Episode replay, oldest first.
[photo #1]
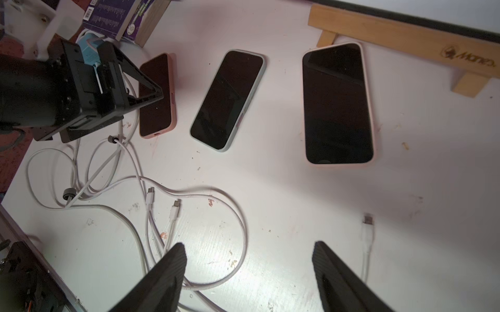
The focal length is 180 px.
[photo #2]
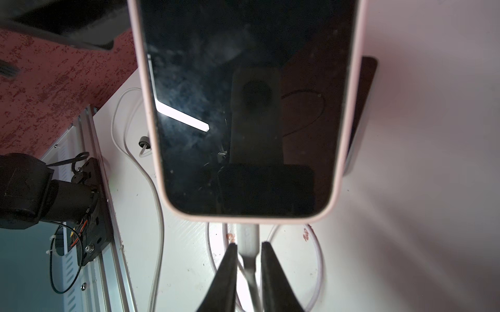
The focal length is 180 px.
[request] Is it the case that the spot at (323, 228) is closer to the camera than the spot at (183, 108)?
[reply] no
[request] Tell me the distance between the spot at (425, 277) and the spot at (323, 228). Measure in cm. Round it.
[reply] about 8 cm
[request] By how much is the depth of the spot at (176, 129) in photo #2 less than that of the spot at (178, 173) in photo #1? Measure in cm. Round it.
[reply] 22 cm
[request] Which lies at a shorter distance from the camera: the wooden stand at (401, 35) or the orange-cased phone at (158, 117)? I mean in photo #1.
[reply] the wooden stand
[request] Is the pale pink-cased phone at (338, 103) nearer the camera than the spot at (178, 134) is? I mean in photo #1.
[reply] yes
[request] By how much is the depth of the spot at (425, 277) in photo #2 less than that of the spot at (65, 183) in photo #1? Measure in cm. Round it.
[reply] 22 cm
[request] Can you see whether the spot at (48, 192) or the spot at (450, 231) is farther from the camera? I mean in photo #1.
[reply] the spot at (48, 192)
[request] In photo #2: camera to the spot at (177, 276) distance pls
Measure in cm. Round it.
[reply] about 23 cm
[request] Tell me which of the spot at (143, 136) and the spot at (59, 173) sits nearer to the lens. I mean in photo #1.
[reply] the spot at (143, 136)
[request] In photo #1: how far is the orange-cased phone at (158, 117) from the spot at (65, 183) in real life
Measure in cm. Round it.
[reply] about 26 cm
